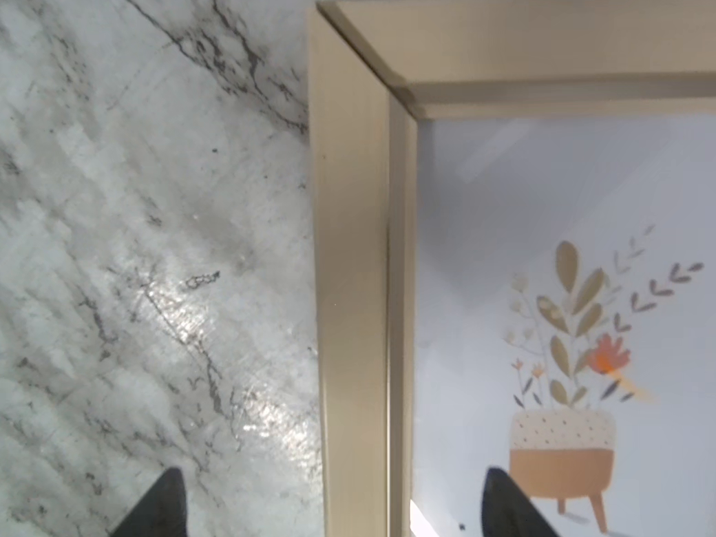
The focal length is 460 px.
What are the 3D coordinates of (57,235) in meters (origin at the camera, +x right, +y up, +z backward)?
(-0.089, 0.009, -0.129)

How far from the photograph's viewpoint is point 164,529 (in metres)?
0.084

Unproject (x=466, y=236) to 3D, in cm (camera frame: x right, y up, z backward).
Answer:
(2.9, 0.9, -13.2)

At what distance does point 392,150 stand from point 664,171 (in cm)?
7.2

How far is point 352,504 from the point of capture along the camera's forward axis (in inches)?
5.32

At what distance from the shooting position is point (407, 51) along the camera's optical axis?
0.354ft

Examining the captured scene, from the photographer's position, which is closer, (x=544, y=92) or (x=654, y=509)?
(x=544, y=92)

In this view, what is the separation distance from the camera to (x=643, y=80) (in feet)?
0.376

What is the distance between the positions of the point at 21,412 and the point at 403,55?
0.506ft

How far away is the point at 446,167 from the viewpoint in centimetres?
12.7

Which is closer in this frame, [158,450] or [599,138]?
[599,138]

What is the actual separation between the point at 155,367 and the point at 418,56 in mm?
113

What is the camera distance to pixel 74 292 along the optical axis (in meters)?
0.134

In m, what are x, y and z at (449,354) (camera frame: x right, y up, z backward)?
(0.026, -0.023, -0.141)

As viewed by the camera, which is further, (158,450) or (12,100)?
(158,450)

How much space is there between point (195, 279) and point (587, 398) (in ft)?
0.389

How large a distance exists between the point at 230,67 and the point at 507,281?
0.094 m

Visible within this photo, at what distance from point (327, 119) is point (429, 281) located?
0.053 m

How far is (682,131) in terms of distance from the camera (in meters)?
0.123

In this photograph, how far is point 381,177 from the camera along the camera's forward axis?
0.372ft

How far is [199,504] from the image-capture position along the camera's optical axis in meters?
0.155
